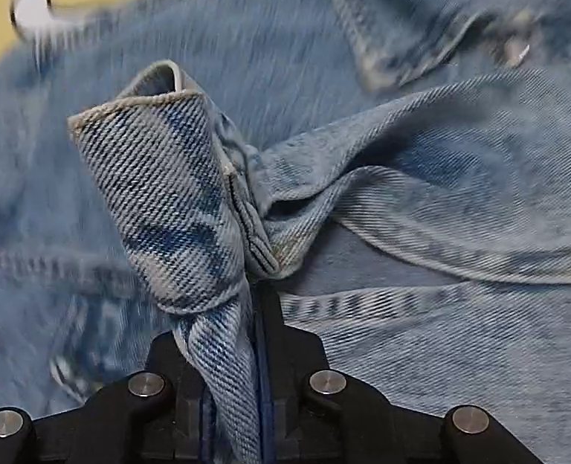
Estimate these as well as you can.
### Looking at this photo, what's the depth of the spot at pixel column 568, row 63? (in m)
approx. 0.157m

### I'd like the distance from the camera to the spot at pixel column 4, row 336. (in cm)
approx. 16.8cm

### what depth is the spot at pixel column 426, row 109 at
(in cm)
approx. 15.7cm

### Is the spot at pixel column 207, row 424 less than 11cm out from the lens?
yes

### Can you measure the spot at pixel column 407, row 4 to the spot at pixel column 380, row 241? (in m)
approx. 0.109m

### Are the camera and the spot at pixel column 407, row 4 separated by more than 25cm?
no

